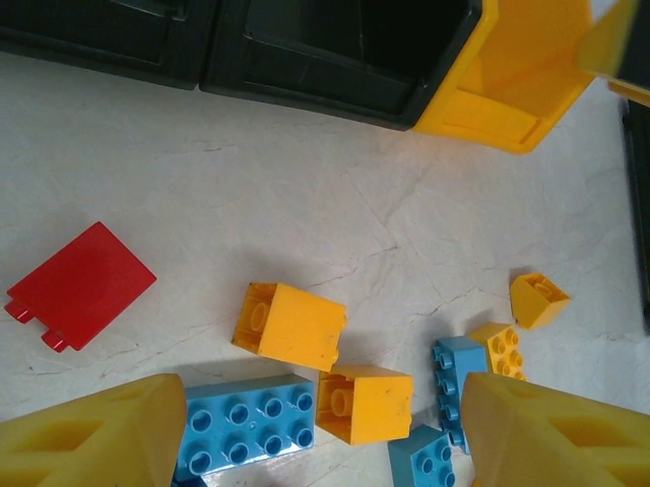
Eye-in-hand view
(1) How far is the yellow cube at (289, 325) displaced sideways from the gripper fingers?
Solution: Left 0.013 m.
(2) Robot, is the red lego under 0.2 m from your finger tips?
(A) No
(B) Yes
Solution: (B) Yes
(3) Check the distance from my fingertips to the small blue brick at (459, 355).
(A) 0.087 m
(B) 0.045 m
(C) 0.023 m
(D) 0.168 m
Solution: (D) 0.168 m
